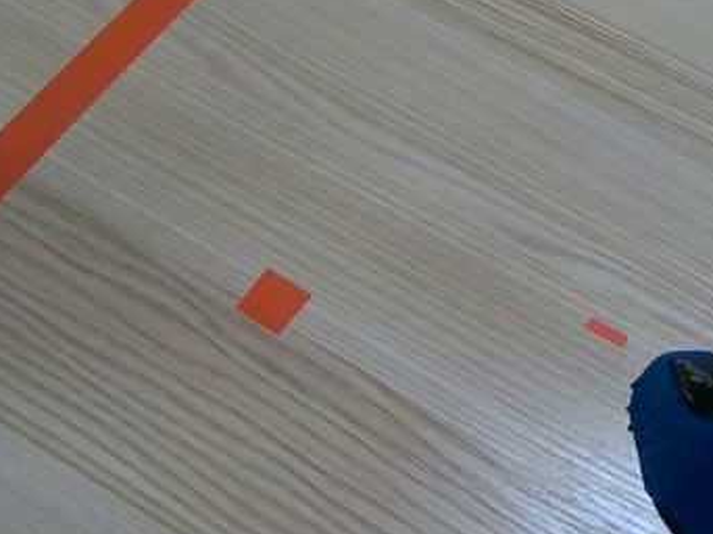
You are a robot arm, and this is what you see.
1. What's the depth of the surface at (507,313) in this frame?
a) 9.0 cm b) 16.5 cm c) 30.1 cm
c
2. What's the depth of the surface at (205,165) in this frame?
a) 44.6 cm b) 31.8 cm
b
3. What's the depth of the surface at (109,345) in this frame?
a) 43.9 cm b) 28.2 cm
b
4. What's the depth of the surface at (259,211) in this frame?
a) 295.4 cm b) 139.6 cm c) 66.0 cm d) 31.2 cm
d
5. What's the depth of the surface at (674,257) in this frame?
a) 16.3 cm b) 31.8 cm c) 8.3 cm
b
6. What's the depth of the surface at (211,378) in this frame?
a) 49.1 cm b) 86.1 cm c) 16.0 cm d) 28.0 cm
d
